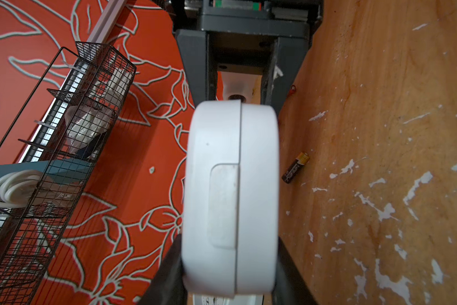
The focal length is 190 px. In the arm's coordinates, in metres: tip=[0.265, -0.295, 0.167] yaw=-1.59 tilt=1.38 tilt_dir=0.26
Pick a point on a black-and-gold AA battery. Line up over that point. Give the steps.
Black-and-gold AA battery: at (301, 159)
Going straight down, the gripper lands at: (382, 279)
Offset right in the image ≈ -0.032 m
Offset up in the image ≈ 0.130 m
Image right, in the arm's axes = (cos(yaw), sin(yaw)) = (cos(-1.59), sin(-1.59)) = (-0.019, -1.000)
Image up, in the arm's axes = (-sin(yaw), cos(yaw)) = (1.000, -0.019)
Move = offset right * image right + offset up * image up = -0.032 * (-0.019, -1.000) + 0.130 * (1.000, -0.019) = (0.131, 0.030) m
Goal = tip + move = (0.265, -0.295) + (0.131, 0.030) = (0.396, -0.265) m
Distance to move = sqrt(0.131^2 + 0.030^2) = 0.134 m
Lined up before moving (within 0.02 m)? 0.134 >= 0.02, so no
